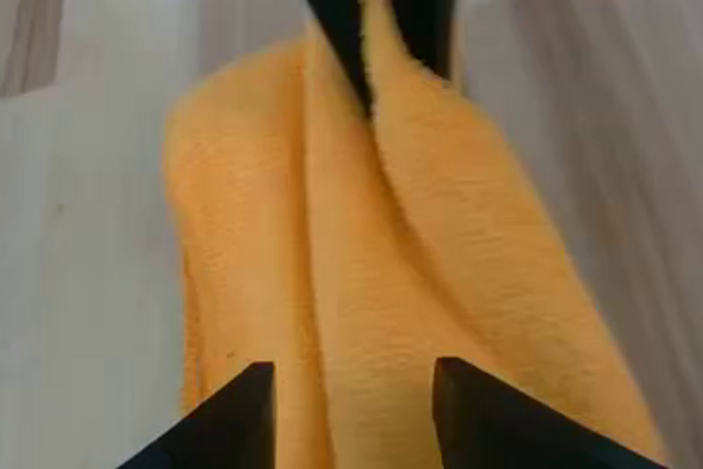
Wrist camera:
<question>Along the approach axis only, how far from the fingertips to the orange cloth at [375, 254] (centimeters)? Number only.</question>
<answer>3.0</answer>
